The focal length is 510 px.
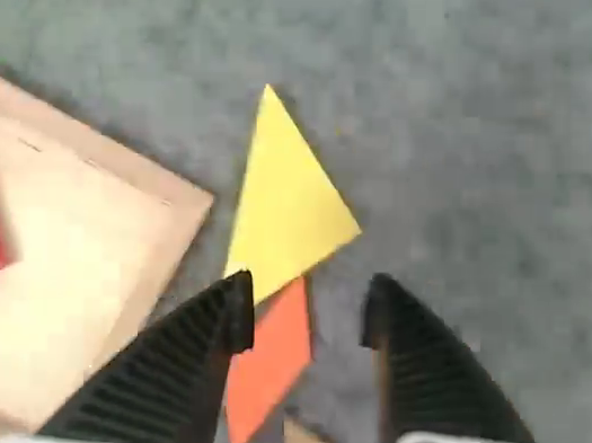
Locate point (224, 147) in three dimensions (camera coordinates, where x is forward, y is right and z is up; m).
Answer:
(0.201, -0.028, 0.030)

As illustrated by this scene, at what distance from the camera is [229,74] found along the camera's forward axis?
0.199m

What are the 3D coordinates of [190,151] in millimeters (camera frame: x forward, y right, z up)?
(199, -42, 27)

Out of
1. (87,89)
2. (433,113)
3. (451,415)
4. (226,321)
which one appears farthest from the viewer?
(433,113)

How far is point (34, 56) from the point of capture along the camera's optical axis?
18.5cm

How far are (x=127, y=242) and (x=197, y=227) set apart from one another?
2.8 cm

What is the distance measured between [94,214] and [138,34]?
0.232 ft

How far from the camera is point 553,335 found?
0.236 meters

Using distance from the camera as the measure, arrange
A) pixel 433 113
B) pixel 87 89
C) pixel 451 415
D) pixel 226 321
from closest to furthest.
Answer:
pixel 451 415 → pixel 226 321 → pixel 87 89 → pixel 433 113

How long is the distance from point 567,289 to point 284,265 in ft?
0.425

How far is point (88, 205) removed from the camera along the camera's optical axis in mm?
192

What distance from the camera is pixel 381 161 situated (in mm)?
214

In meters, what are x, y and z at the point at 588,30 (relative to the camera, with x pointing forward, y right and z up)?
(0.225, 0.127, 0.083)

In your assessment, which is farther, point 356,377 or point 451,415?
point 356,377

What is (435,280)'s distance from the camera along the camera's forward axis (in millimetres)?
223

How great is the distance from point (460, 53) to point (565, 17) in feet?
0.167

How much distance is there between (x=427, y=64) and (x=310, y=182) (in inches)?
2.75

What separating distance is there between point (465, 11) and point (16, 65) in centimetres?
17.9

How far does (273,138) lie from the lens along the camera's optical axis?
0.662 feet

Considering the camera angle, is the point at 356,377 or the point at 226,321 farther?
the point at 356,377

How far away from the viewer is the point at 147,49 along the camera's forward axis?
192 mm

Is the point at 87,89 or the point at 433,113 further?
the point at 433,113

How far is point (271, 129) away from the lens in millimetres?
201
